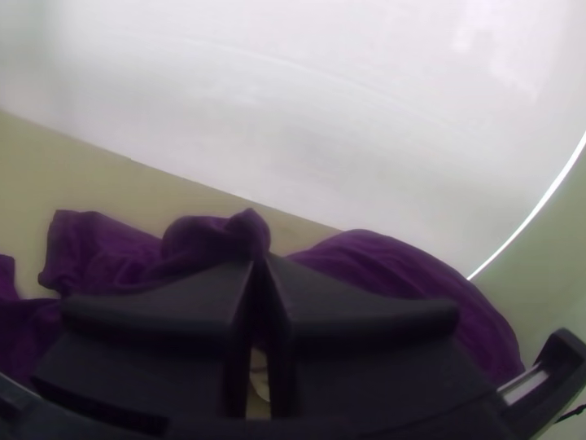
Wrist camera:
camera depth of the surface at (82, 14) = 35 centimetres.
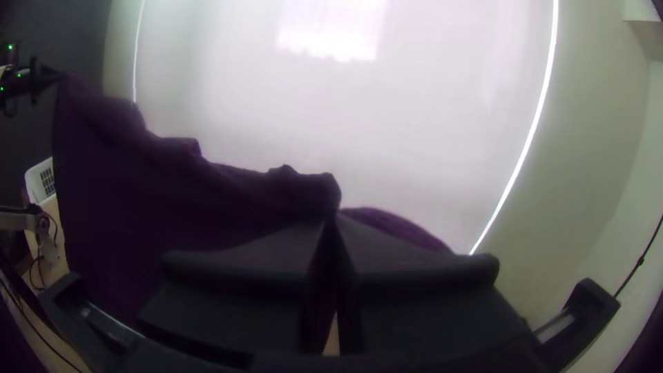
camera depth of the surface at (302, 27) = 70 centimetres.
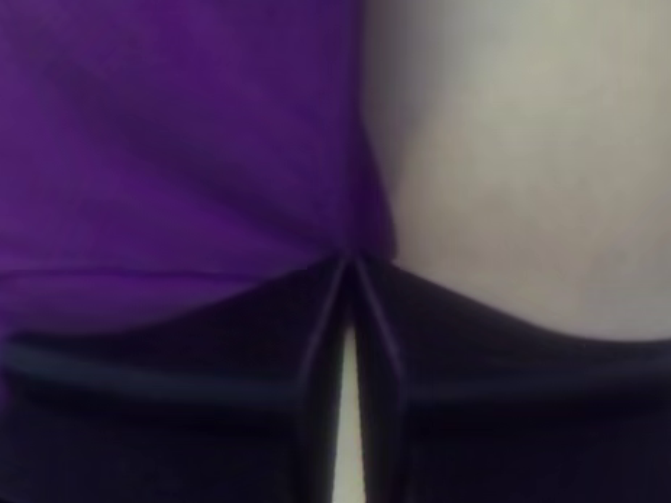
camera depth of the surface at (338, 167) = 13 centimetres.
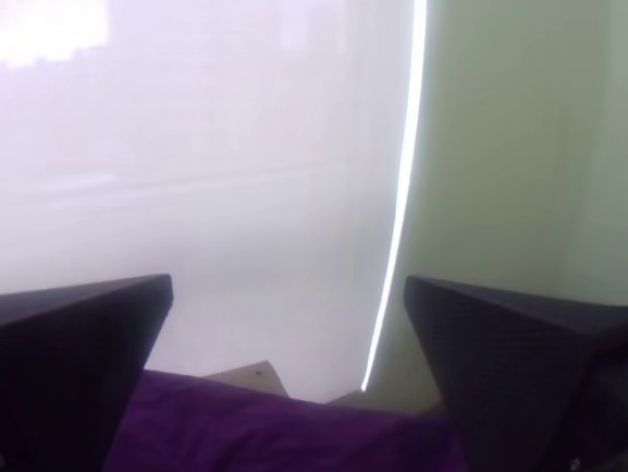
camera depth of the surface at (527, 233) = 48 centimetres.
